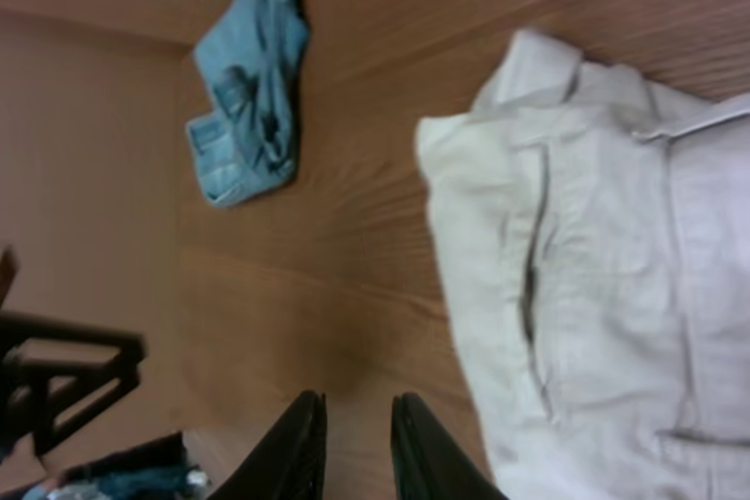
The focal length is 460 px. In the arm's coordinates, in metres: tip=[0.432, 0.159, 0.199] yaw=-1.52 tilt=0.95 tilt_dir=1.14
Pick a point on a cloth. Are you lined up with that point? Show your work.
Cloth: at (618, 209)
Where the gripper would land, going straight down: (695, 303)
Gap right in the image ≈ -0.022 m
Gap up in the image ≈ 0.049 m
Image right, in the arm's axes = (cos(yaw), sin(yaw)) = (cos(-1.52), sin(-1.52)) = (0.051, -0.999)
Image up, in the arm's axes = (-sin(yaw), cos(yaw)) = (0.999, 0.051)
Move = gap right × image right + gap up × image up = -0.022 × (0.051, -0.999) + 0.049 × (0.999, 0.051) = (0.048, 0.024) m
Target = tip + move = (0.432, 0.159) + (0.048, 0.024) = (0.480, 0.183) m
Distance to move = √(0.048² + 0.024²) = 0.054 m
Lined up (within 0.02 m)? 0.054 ≥ 0.02, so no
